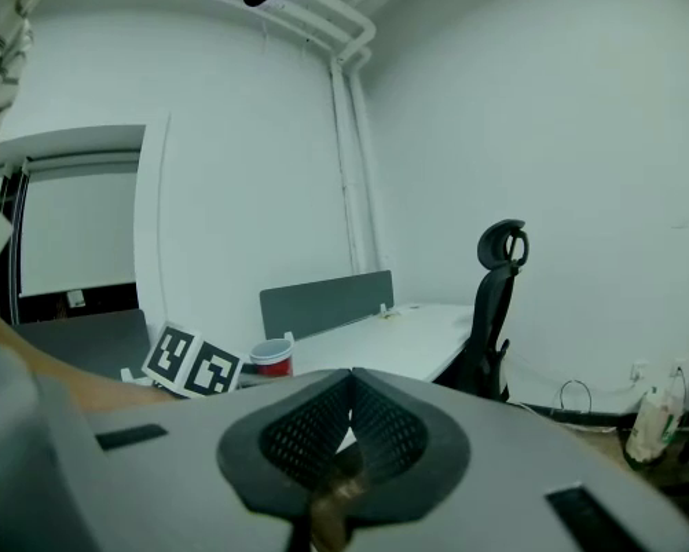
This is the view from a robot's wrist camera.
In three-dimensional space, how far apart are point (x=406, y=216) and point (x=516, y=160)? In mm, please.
~712 millimetres.

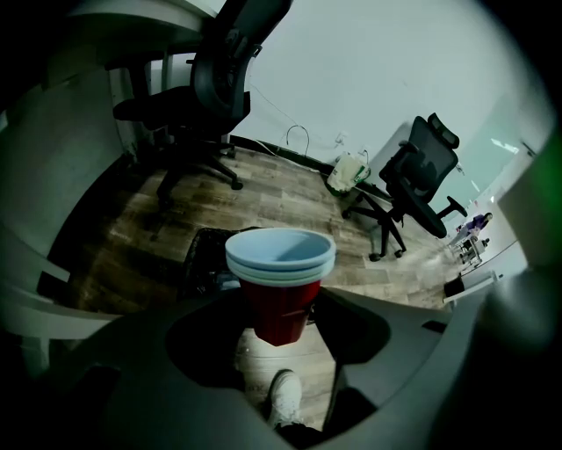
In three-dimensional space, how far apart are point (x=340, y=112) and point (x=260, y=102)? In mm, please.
~581 millimetres.

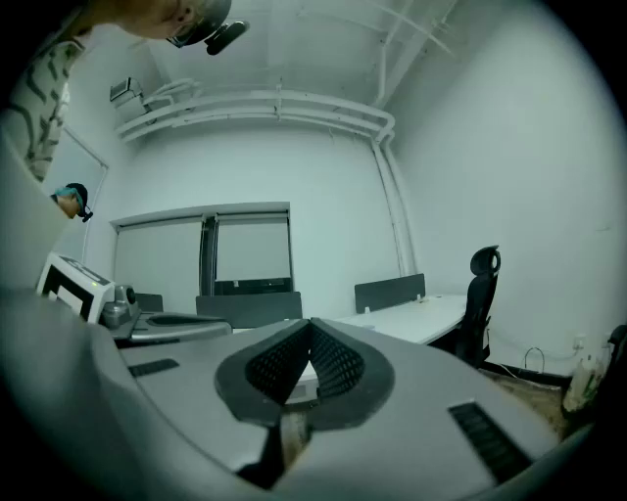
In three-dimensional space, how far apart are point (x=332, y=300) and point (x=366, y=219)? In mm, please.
~842 millimetres.

